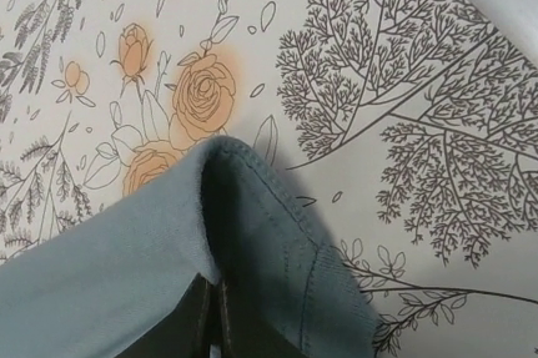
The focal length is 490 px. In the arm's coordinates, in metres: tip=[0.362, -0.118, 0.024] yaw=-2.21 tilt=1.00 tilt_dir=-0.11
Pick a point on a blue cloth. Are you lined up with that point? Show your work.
Blue cloth: at (74, 301)
Going straight down, the gripper lands at: (241, 277)
Gap right in the picture ≈ -0.086 m
Gap up in the picture ≈ -0.019 m
Picture right, in the arm's axes = (cos(yaw), sin(yaw)) = (cos(-2.21), sin(-2.21)) = (-0.597, -0.803)
Picture up, in the arm's axes = (-sin(yaw), cos(yaw)) = (0.803, -0.597)
Move = gap right × picture right + gap up × picture up = -0.086 × (-0.597, -0.803) + (-0.019) × (0.803, -0.597) = (0.036, 0.080) m
New position = tip + move = (0.362, -0.118) + (0.036, 0.080) = (0.398, -0.038) m
Distance to move = √(0.036² + 0.080²) = 0.088 m
Lined up (within 0.02 m)? 0.088 ≥ 0.02, so no
